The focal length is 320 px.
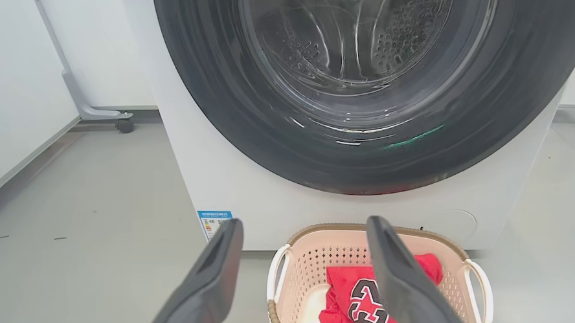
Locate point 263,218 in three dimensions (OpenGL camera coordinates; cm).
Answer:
(-4.3, -10.9, -59.1)

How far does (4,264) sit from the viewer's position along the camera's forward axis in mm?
698

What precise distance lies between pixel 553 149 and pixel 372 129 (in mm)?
855

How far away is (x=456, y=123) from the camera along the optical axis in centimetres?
41.1

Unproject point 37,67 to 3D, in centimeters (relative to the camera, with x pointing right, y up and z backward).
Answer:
(-75.0, 28.2, -100.0)

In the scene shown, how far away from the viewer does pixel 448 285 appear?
465 mm

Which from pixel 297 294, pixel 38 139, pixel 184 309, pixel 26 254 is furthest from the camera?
pixel 38 139

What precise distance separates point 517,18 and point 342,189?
0.30m

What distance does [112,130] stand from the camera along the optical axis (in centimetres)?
125.8

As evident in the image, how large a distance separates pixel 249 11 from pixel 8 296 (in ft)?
2.36

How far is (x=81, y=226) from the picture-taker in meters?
0.79

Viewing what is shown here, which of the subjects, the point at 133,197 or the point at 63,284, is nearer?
the point at 63,284

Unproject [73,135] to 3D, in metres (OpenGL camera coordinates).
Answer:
(-0.813, 0.096, -1.249)

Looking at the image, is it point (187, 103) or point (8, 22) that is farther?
point (8, 22)

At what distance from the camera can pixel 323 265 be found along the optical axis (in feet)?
1.82

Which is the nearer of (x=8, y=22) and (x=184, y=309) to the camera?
(x=184, y=309)

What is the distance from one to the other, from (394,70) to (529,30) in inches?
6.40

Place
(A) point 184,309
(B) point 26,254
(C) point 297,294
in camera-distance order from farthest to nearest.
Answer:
1. (B) point 26,254
2. (C) point 297,294
3. (A) point 184,309

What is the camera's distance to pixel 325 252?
546 millimetres

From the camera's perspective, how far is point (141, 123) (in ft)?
4.22

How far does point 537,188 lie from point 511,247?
0.27 m

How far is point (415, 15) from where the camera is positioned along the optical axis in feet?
1.40

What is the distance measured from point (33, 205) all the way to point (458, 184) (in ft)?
3.44
